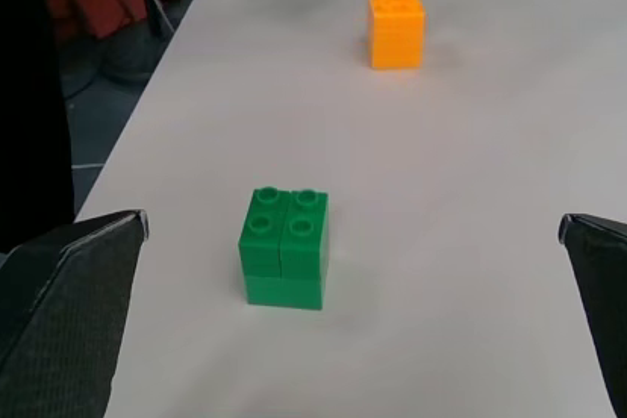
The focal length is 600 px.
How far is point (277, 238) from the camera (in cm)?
21.6
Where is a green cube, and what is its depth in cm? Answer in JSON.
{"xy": [303, 249], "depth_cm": 21.2}
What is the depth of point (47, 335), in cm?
6.6
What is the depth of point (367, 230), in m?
0.267
